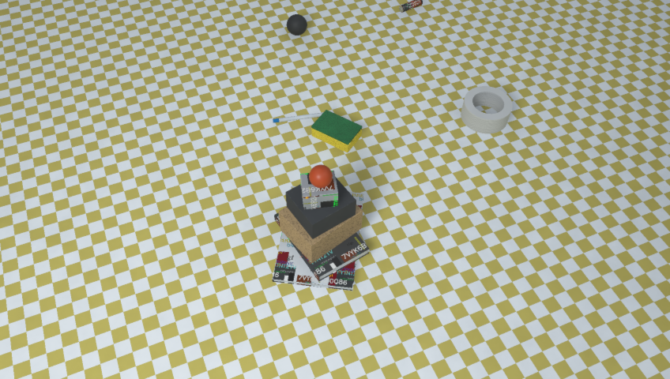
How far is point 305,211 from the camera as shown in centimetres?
112.8

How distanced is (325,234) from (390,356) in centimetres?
25.8

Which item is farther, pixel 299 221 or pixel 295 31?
pixel 295 31

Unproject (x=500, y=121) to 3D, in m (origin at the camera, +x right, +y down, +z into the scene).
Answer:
(0.391, -0.162, 1.423)

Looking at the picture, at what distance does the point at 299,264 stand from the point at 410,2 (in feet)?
2.985

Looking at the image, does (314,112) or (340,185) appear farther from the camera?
(314,112)

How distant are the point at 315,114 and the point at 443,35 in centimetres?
47.2

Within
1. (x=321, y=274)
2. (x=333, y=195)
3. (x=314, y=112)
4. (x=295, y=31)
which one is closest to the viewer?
(x=333, y=195)

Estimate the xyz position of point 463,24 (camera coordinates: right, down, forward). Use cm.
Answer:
(36.4, -46.7, 170.5)

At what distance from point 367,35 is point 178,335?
3.180 feet

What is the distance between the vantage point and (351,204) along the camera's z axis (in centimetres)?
114.6

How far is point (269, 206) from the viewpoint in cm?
131.2

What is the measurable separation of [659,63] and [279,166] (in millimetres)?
1064

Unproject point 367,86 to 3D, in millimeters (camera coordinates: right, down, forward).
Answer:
(84, -265, 1546)

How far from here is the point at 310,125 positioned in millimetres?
1461

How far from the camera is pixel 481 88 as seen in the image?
4.849 feet

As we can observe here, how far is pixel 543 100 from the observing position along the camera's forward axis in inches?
59.94

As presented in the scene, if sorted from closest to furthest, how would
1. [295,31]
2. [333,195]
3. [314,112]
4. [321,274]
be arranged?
1. [333,195]
2. [321,274]
3. [314,112]
4. [295,31]

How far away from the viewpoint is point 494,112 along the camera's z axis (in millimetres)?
1495

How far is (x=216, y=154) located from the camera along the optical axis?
1.400 metres

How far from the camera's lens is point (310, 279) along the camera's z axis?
1191mm

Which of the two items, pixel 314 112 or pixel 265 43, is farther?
pixel 265 43

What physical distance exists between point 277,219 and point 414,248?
291 mm
